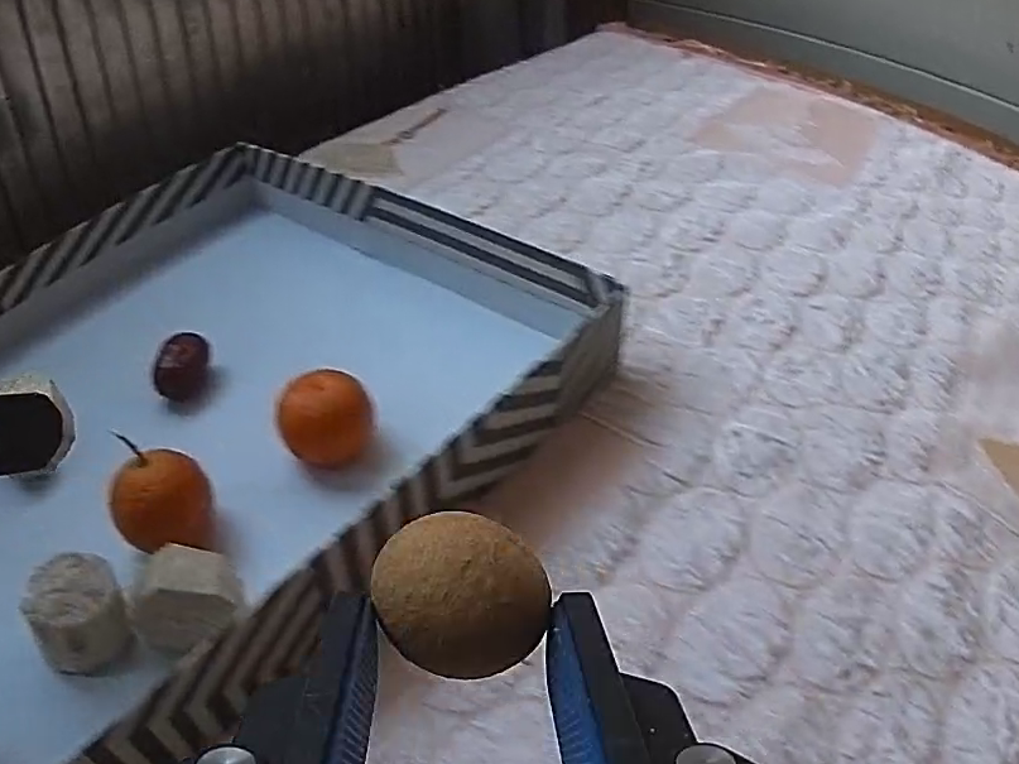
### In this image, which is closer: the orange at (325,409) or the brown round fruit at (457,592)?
the brown round fruit

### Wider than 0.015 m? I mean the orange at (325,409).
yes

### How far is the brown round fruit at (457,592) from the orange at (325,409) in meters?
0.136 m

